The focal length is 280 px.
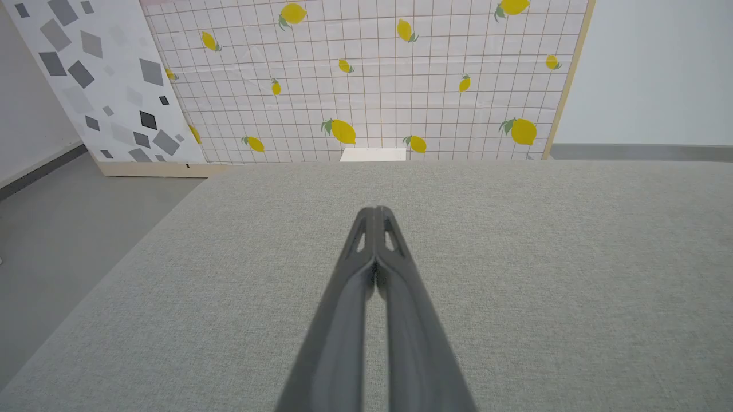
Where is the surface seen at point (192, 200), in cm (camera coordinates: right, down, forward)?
(-27.6, 0.9, 44.0)

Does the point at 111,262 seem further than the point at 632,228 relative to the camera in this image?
Yes

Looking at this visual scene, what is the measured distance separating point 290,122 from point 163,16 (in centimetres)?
47.8

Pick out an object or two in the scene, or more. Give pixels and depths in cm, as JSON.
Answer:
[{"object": "grey-speckled panel", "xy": [97, 75], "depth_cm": 95.8}]

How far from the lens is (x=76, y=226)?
1015mm

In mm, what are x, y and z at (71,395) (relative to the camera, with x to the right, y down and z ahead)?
(-235, 161, 203)

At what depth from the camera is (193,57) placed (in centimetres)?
88.3

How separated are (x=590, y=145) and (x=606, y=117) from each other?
119 mm

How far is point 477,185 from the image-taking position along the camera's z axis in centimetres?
38.0

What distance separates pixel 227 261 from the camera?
303mm

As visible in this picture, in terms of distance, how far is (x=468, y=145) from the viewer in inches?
37.22

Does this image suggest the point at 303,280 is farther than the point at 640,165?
No

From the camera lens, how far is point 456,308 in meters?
0.234

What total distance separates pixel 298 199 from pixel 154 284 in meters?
0.186

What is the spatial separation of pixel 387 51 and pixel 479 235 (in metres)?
0.691

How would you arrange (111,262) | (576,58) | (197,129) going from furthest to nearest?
(197,129) → (111,262) → (576,58)

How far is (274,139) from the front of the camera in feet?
3.372

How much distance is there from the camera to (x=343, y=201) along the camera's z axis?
37.1 centimetres
